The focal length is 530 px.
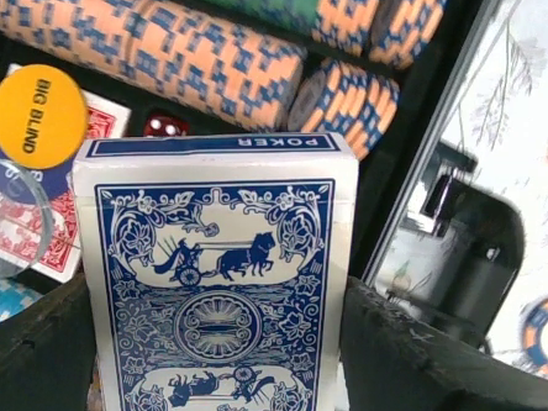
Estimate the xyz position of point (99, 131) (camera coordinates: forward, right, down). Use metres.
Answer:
(0.239, -0.081, -0.034)

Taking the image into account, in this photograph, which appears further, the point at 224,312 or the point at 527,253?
the point at 527,253

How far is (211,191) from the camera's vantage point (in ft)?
0.39

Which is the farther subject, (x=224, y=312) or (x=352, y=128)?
(x=352, y=128)

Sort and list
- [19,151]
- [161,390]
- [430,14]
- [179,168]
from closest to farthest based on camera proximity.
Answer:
1. [179,168]
2. [161,390]
3. [430,14]
4. [19,151]

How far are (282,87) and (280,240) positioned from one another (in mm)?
98

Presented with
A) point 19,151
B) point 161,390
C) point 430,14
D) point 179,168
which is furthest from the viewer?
point 19,151

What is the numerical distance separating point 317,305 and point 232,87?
0.11m

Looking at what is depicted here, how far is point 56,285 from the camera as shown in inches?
9.83

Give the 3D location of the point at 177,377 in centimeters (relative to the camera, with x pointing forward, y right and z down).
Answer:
(13.8, -2.6, 4.6)

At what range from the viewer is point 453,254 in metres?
0.25

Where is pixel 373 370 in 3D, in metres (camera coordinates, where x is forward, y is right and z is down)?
(0.110, 0.020, 0.034)

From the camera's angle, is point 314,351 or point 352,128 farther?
point 352,128

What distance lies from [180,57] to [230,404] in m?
0.14

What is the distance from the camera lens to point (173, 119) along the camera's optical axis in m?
0.24

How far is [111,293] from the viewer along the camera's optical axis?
126 millimetres

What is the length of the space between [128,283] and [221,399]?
0.142ft

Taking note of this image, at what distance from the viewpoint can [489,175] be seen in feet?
0.81

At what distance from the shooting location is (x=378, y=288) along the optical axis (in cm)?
25.3

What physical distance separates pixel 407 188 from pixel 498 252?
5.6 cm

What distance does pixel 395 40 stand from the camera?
20.6 cm

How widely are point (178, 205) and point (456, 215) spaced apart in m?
0.13

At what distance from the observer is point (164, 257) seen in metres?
0.12
